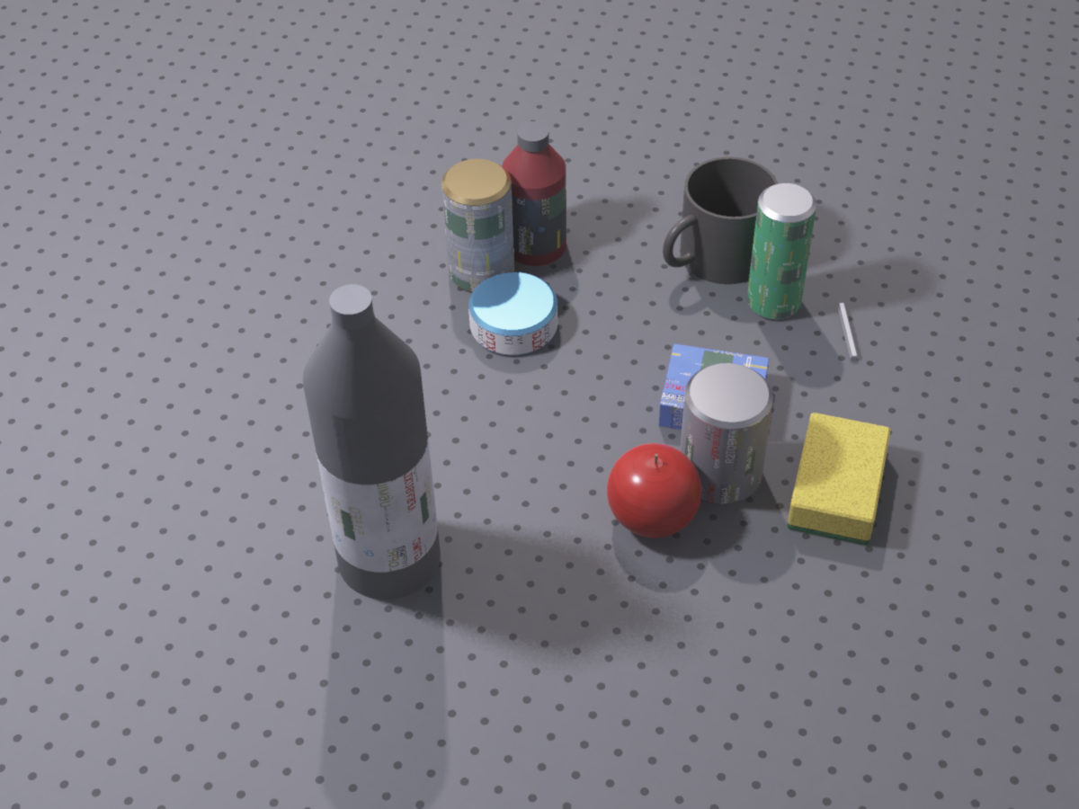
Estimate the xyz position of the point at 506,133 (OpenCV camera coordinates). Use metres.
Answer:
(-0.036, -0.297, 1.717)

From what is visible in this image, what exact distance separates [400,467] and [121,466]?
349 millimetres

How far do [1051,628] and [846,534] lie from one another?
0.596ft

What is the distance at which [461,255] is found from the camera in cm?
151.8

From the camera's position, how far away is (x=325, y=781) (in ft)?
3.954

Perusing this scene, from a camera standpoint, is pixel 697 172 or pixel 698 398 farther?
pixel 697 172

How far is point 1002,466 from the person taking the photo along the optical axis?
139.8 cm

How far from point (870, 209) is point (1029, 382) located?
0.879ft

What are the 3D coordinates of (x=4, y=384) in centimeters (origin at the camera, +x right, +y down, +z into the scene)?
(-50.6, -1.9, 148.3)

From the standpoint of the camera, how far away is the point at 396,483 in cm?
120.6

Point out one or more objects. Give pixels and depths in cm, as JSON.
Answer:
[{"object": "can", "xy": [477, 221], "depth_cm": 147.9}]

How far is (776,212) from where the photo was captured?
1.426 meters

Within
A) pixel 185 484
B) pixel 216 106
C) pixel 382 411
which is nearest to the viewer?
pixel 382 411

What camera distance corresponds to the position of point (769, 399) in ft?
4.297

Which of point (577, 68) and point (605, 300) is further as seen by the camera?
point (577, 68)

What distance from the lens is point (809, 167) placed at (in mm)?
1671

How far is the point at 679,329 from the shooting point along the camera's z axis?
1.517 metres

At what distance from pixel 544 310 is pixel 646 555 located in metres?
0.276
